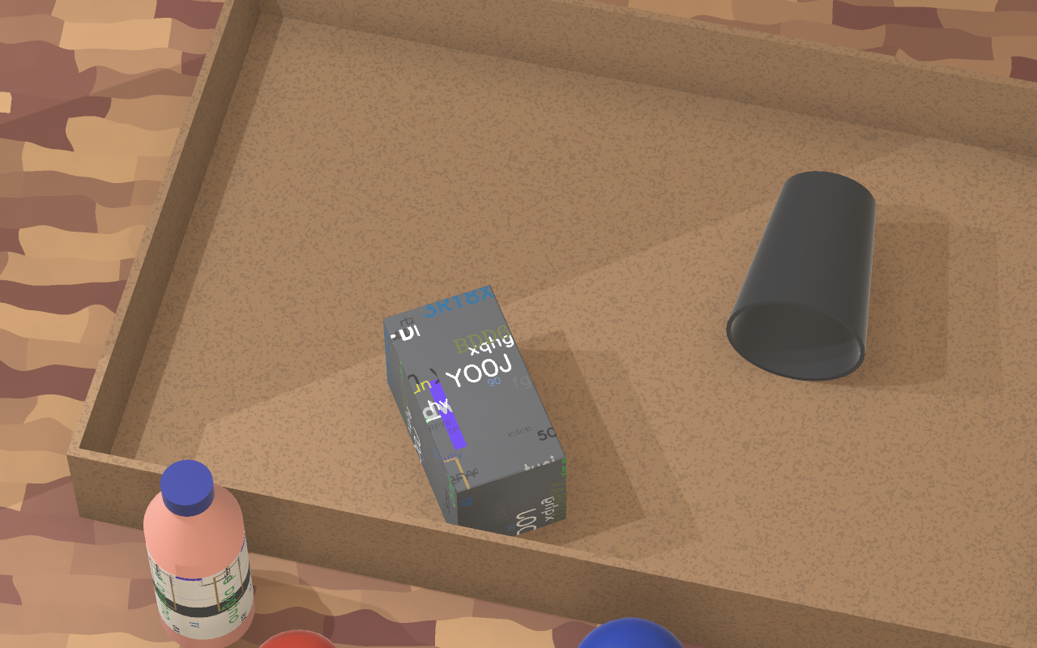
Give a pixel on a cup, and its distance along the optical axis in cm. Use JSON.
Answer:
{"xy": [809, 281], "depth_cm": 231.2}

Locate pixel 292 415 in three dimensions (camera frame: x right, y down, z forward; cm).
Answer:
(-14.0, 5.7, 236.3)

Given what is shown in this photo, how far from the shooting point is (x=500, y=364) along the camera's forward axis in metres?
2.29

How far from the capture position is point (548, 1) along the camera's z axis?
244.5cm

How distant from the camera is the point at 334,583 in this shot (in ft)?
7.55

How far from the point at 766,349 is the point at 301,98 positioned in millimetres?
358

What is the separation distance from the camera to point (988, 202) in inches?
96.22

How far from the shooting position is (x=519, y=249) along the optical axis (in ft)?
7.97

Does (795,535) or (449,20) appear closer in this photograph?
(795,535)

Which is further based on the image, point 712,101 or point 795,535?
point 712,101

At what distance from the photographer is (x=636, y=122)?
2480 millimetres

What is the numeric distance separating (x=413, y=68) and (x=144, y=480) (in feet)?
1.26

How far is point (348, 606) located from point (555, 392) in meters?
0.19

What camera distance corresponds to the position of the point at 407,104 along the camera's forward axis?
8.167 feet

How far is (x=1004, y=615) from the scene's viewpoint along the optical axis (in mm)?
2284

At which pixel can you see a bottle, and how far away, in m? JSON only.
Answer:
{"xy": [198, 559], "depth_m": 2.188}

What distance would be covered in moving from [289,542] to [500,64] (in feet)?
1.28

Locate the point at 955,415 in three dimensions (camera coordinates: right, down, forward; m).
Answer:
(0.270, 0.057, 2.359)

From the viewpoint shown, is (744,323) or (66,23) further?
(66,23)
